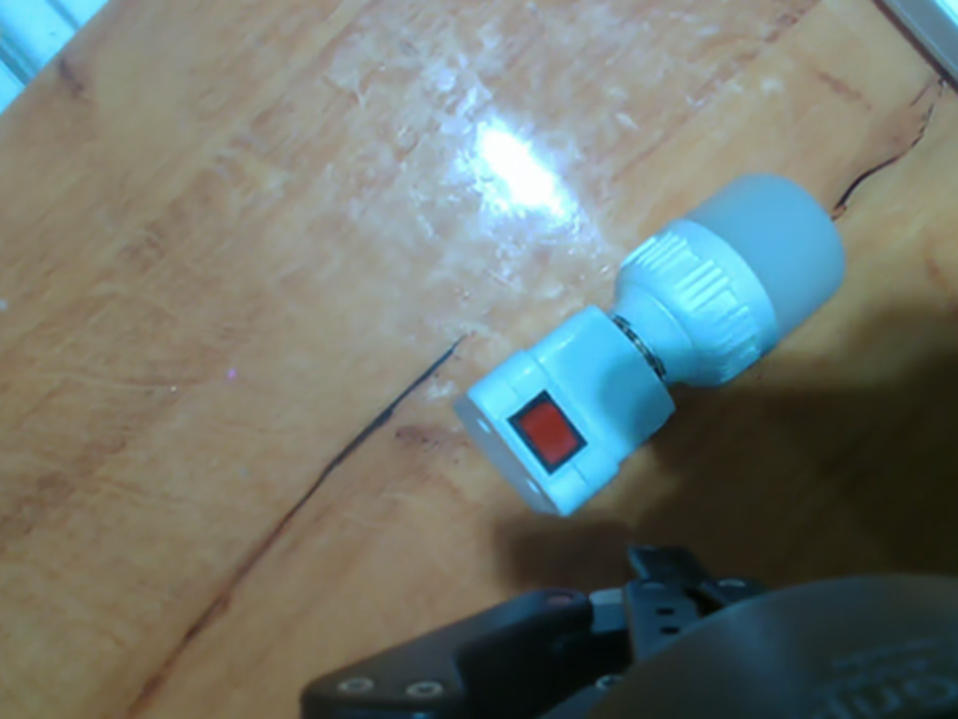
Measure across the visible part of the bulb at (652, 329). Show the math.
Physical span ≈ 3.8 cm
Opposite edges: (616, 285), (699, 386)
Apparent span = √((699 - 616)² + (386 - 285)²) = 131 px
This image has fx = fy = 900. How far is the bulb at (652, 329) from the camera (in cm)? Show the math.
Distance from the camera = focal length · physical span / apparent span = 900 · 3.8 / 131 = 26.1 cm
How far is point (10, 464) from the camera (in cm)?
32.7
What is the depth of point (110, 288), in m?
0.319
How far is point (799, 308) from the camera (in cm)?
26.2
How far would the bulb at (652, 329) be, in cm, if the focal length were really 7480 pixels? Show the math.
Distance from the camera = focal length · physical span / apparent span = 7480 · 3.8 / 131 = 217.0 cm
